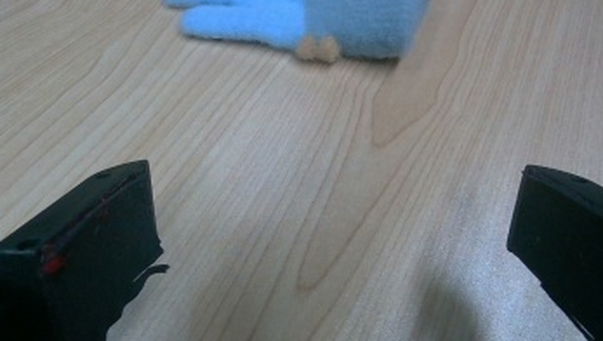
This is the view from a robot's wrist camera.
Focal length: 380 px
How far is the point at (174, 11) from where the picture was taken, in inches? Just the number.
7.4

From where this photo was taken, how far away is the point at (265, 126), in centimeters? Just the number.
14.6

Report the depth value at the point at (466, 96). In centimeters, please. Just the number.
15.2

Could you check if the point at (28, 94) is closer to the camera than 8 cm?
No.

